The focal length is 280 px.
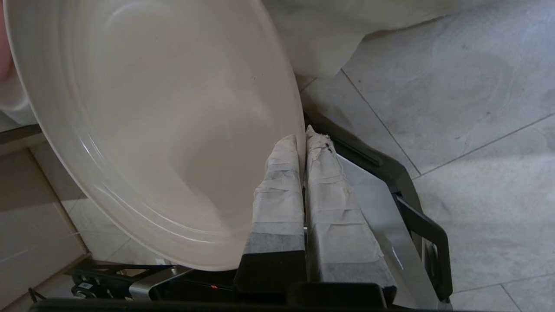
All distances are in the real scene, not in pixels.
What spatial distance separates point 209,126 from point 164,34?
0.196ft

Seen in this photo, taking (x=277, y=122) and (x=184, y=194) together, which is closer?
(x=277, y=122)

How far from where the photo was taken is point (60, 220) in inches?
58.93

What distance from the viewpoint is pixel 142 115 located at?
0.643ft

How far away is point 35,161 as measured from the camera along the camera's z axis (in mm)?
1403

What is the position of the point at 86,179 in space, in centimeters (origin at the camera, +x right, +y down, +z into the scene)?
(-14.2, 1.6, 20.4)

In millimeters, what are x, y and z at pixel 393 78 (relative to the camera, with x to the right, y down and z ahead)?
(245, -168, 594)

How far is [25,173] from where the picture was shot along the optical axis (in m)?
1.371

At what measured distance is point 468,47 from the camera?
1.697 ft

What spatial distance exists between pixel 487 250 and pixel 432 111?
0.366 meters

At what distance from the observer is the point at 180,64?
17.0cm

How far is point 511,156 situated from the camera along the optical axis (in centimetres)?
55.7

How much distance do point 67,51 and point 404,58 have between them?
1.872 ft

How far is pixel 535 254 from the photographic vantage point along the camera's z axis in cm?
61.3

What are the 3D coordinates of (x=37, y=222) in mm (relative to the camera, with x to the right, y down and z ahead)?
(-1227, 331, 1406)

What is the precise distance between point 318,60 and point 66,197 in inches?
65.10

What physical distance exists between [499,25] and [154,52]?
587 mm

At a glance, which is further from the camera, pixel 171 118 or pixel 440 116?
pixel 440 116

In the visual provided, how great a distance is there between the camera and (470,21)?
1.647 feet

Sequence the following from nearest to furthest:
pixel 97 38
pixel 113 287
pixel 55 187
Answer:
pixel 97 38
pixel 113 287
pixel 55 187

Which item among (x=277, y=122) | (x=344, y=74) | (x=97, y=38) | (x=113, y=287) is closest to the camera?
(x=277, y=122)

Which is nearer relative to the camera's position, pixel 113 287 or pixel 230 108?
pixel 230 108

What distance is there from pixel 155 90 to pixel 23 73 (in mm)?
80
